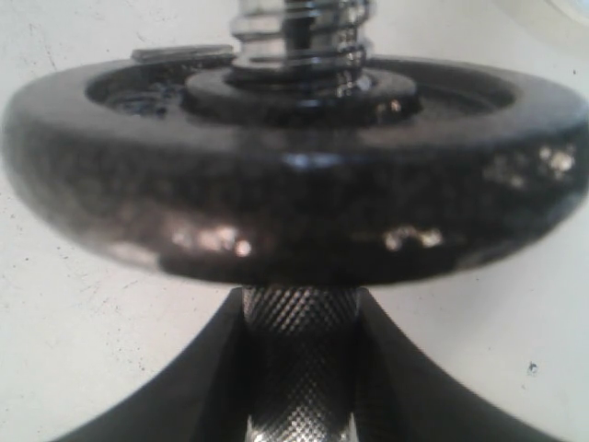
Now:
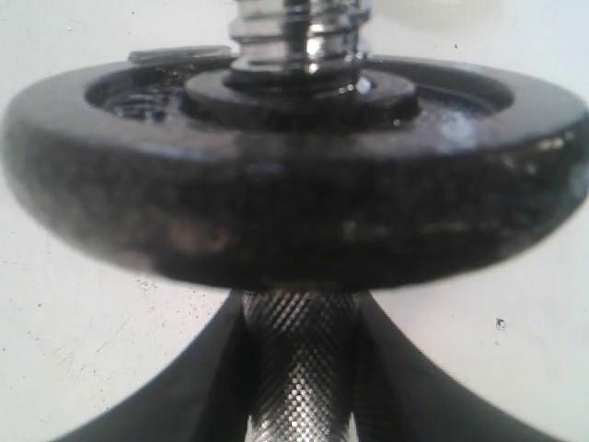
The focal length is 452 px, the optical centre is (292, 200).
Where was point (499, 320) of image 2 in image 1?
[532, 365]
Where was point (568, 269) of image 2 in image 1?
out of view
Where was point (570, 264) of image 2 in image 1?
out of view
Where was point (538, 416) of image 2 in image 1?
out of view
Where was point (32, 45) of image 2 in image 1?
out of view
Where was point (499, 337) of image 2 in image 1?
[529, 381]
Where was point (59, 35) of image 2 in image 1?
out of view
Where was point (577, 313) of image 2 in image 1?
out of view
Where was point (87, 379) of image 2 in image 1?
[108, 314]
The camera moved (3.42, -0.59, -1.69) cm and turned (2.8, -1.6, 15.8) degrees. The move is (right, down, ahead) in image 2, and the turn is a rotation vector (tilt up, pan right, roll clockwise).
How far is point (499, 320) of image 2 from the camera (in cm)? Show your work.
Match in image 1: (532, 365)
Lens distortion: small
With the camera's turn undone = (532, 365) rotated by (-2.8, 1.6, -15.8) degrees = (593, 317)
Parallax in x = 593 - 499 = 94 px
Pixels from centre = 593 - 292 = 301 px
Depth = (focal length · move right - pixels from centre · move ahead) / parallax = (452 · 3.42 - 301 · (-1.69)) / 94 = (1545.84 - (-508.69)) / 94 = 2054.53 / 94 = 21.9 cm
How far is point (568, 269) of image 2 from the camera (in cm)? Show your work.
Match in image 1: out of view, so can't triangulate
Depth ≈ 22.6 cm
